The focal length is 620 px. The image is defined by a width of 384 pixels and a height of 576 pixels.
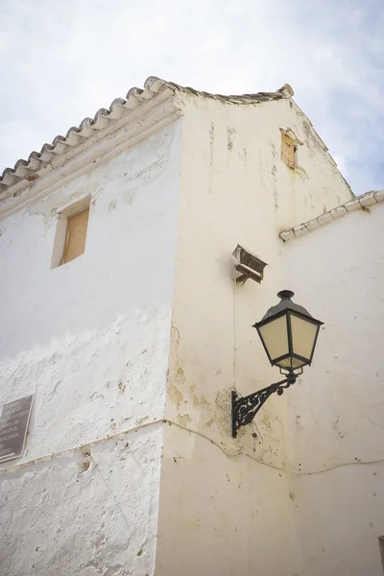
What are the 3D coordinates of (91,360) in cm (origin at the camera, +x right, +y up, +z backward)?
(-91, -66, -559)

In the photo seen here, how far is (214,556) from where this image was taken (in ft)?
14.8

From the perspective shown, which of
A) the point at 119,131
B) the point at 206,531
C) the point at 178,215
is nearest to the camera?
the point at 206,531

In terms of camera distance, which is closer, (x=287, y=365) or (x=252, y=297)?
(x=287, y=365)

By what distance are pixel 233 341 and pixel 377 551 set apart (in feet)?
6.71

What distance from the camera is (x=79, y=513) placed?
486 cm

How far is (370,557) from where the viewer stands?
4652 mm

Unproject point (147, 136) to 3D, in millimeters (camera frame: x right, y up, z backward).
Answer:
(-480, 1627, -6641)

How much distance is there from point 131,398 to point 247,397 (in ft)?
3.14

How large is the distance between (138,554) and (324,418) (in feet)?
6.86

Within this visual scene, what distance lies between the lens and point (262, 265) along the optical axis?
5.93 m

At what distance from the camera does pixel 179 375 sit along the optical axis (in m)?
4.94

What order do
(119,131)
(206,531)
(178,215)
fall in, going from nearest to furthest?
(206,531)
(178,215)
(119,131)

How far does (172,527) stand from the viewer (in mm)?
4324

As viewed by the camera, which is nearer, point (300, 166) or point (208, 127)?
point (208, 127)

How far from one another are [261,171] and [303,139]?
1.62 m

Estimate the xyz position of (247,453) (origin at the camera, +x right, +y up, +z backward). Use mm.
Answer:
(460, -1381, -5145)

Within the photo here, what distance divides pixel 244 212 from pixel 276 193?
0.87 m

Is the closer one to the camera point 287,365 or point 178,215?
point 287,365

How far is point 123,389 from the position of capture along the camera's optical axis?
202 inches

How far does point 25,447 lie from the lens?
18.7 feet

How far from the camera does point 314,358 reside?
19.2ft

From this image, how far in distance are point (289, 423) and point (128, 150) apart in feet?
11.1
